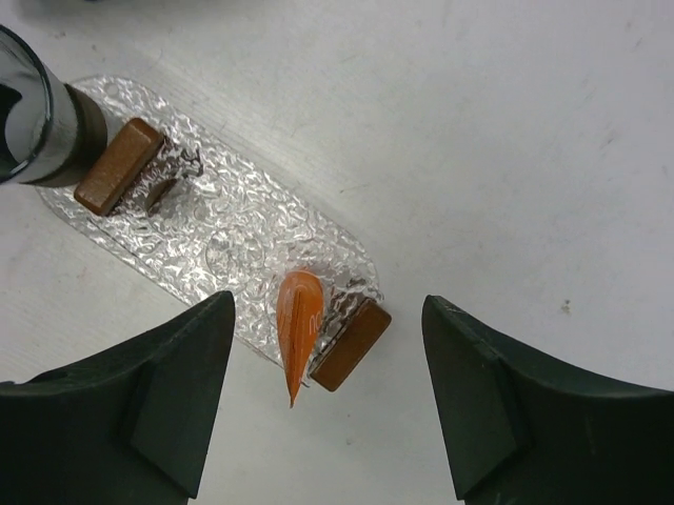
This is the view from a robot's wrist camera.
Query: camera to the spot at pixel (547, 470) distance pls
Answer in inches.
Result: About 2.6 inches from the camera.
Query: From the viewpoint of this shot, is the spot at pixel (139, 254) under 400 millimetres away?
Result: Yes.
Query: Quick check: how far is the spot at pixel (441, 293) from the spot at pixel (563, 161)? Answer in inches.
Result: Best guess: 5.7 inches.
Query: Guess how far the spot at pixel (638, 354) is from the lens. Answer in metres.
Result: It's about 0.346 metres away.
